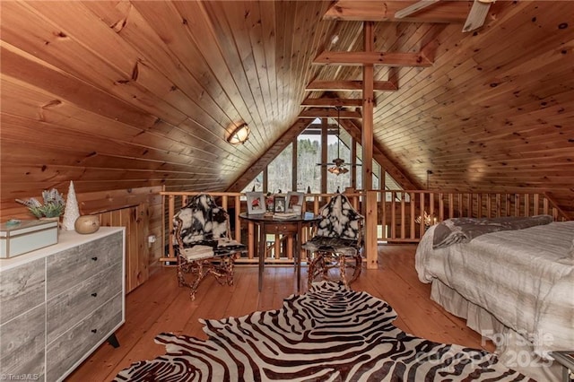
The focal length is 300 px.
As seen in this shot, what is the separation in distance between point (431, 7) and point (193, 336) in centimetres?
346

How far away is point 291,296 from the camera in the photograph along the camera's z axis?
8.87 feet

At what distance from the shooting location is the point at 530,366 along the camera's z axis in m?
1.64

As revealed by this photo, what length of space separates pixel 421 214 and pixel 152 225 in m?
3.68

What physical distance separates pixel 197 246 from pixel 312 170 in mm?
5954

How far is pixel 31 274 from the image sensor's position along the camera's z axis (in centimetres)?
127

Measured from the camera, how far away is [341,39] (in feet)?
14.2

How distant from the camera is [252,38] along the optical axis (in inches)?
84.0

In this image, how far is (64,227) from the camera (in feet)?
6.10

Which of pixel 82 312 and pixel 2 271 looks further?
pixel 82 312

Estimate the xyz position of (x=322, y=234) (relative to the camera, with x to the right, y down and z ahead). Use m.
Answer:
(0.39, 0.47, 3.28)

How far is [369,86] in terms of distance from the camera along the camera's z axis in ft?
12.6

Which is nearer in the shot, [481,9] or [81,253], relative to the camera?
[81,253]

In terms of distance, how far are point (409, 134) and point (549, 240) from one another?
4255mm

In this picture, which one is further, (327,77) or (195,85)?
(327,77)

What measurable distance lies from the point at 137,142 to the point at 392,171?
6927 mm

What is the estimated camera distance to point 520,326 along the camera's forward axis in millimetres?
1634

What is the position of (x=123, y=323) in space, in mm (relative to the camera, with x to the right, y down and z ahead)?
(-1096, 886, 2014)

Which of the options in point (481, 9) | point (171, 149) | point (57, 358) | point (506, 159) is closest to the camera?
point (57, 358)

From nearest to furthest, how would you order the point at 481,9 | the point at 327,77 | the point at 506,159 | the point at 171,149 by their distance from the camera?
the point at 481,9, the point at 171,149, the point at 506,159, the point at 327,77

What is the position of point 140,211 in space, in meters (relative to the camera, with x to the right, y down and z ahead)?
(-1.50, 0.21, 3.08)

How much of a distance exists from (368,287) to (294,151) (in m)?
5.78

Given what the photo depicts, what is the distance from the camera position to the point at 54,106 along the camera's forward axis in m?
1.39
